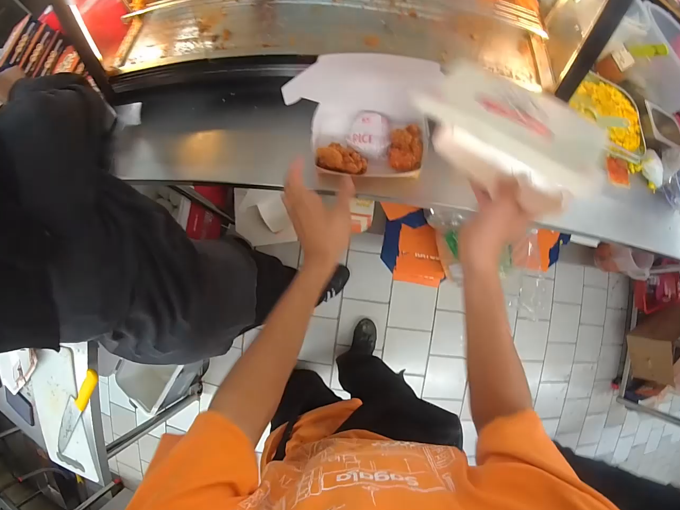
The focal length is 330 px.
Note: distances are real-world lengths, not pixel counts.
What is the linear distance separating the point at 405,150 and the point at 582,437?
1.757 m

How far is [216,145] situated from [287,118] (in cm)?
17.0

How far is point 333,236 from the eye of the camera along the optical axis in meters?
0.404

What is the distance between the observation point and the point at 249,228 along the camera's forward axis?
106.5 centimetres

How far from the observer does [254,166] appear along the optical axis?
672mm

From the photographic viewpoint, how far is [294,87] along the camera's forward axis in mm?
443

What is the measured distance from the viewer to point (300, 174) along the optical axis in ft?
1.458

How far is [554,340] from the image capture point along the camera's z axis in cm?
127.1

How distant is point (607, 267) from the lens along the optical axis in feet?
3.827

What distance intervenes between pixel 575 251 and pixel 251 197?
141.3 centimetres

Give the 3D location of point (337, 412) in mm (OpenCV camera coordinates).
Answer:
(-7, 264, 504)

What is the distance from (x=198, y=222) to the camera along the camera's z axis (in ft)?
3.218

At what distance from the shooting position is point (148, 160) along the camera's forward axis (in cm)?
65.4

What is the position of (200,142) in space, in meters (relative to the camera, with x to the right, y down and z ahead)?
(-0.308, -0.246, 0.639)

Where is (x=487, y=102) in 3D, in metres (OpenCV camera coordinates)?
(0.248, -0.267, 0.476)
